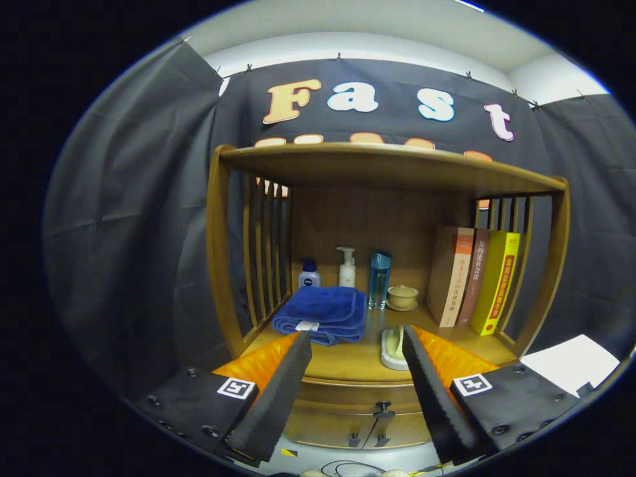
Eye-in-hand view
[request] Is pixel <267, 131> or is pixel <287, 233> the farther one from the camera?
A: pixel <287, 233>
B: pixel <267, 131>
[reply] B
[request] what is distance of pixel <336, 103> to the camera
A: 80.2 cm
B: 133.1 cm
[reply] A
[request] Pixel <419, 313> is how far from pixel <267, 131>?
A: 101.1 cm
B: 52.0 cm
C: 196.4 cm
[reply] A
